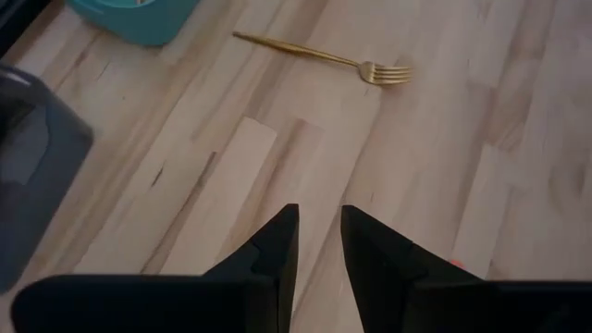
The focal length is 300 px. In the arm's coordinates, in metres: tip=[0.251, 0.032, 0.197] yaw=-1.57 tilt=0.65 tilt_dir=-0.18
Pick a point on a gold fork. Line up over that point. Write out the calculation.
Gold fork: at (323, 55)
Where the gripper would land: (281, 246)
Offset right in the image ≈ 0.046 m
Offset up in the image ≈ 0.220 m
Image right, in the arm's axes = (cos(yaw), sin(yaw)) = (cos(-1.57), sin(-1.57)) = (0.001, -1.000)
Image up, in the arm's axes = (-sin(yaw), cos(yaw)) = (1.000, 0.001)
Move = offset right × image right + offset up × image up = 0.046 × (0.001, -1.000) + 0.220 × (1.000, 0.001) = (0.220, -0.046) m
Goal = tip + move = (0.251, 0.032) + (0.220, -0.046) = (0.471, -0.014) m
Distance to move = √(0.220² + (-0.046)²) = 0.225 m
Lined up before the move (within 0.02 m)? 0.225 ≥ 0.02, so no
